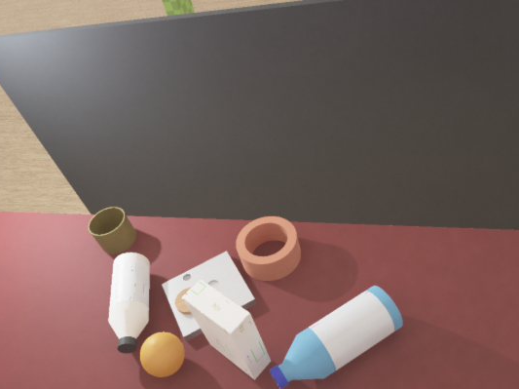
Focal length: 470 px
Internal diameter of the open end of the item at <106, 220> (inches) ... 3
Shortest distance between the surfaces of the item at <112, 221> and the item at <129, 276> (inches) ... 3
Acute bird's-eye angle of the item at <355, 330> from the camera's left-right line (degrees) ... 29
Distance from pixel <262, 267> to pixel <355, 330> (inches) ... 8
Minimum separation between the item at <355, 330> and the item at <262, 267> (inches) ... 5
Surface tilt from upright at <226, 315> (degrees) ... 90
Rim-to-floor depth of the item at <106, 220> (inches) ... 2
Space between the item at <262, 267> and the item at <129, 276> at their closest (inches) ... 7
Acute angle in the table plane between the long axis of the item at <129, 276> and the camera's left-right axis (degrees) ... 82
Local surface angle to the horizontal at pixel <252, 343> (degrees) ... 90
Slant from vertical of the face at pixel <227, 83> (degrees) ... 0
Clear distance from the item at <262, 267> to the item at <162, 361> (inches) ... 7
